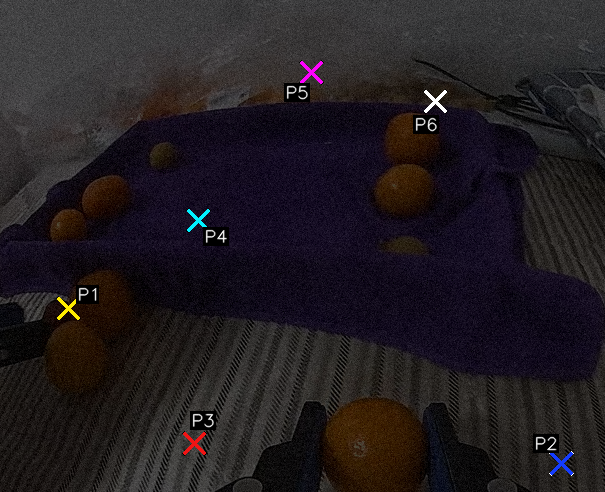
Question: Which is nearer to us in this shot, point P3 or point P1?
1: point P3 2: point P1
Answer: 1: point P3

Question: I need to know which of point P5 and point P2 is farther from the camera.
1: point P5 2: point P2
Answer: 1: point P5

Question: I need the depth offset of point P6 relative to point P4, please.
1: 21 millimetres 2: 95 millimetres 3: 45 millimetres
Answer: 2: 95 millimetres

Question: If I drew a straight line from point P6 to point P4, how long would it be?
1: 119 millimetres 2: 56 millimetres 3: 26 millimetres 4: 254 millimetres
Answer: 4: 254 millimetres

